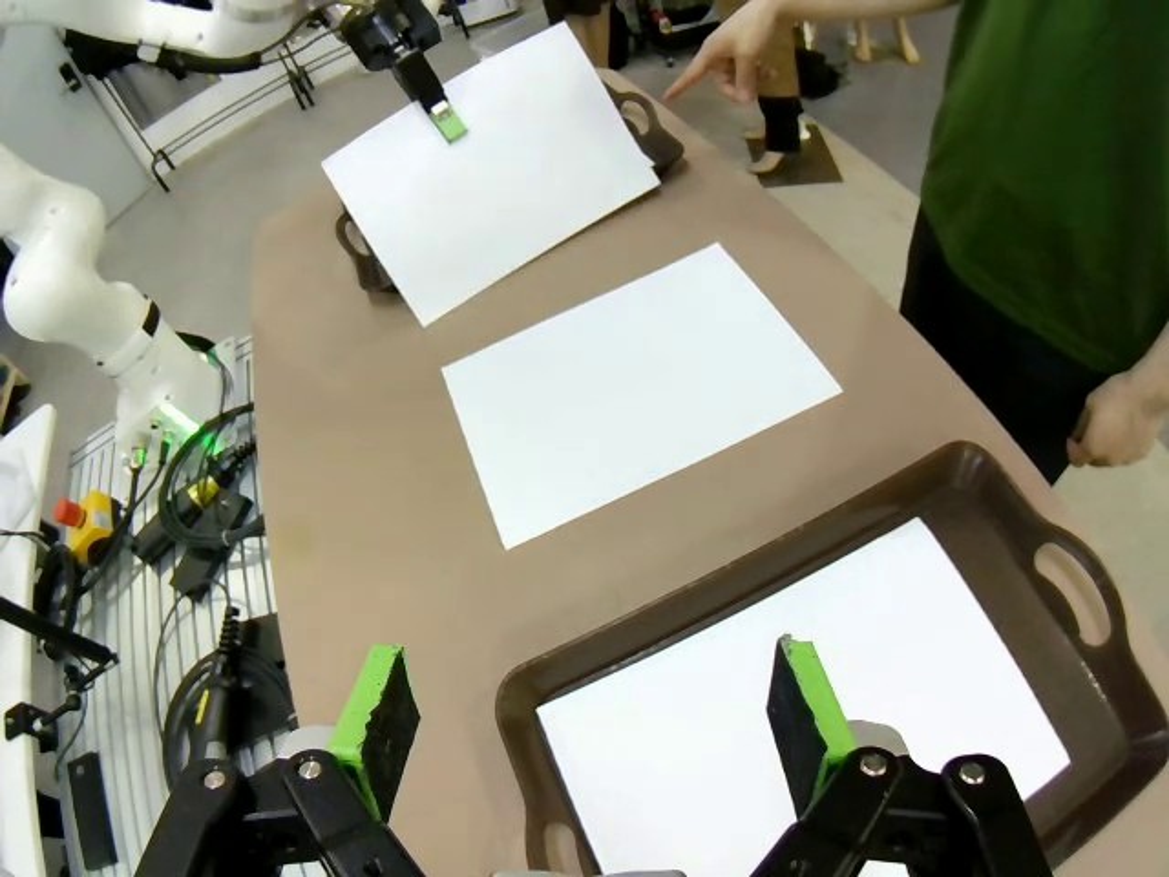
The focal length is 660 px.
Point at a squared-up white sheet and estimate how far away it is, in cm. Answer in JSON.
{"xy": [680, 364], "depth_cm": 54.3}
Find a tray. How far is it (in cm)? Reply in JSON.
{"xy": [1098, 698], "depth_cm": 31.9}
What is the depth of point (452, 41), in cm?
361.2
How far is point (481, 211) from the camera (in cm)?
63.4
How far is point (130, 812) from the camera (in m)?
0.57
